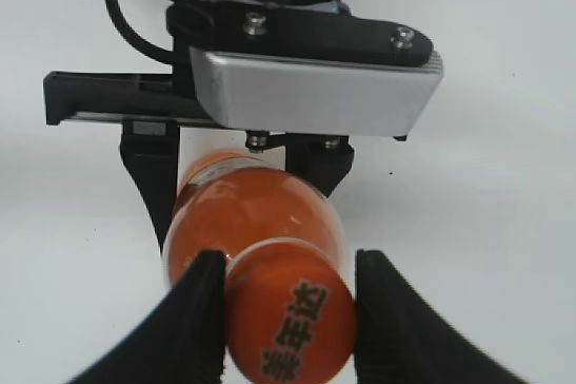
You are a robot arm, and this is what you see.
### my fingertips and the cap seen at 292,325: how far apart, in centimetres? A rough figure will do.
1 cm

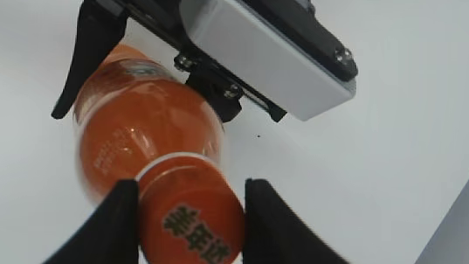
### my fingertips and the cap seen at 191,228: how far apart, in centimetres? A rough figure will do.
1 cm

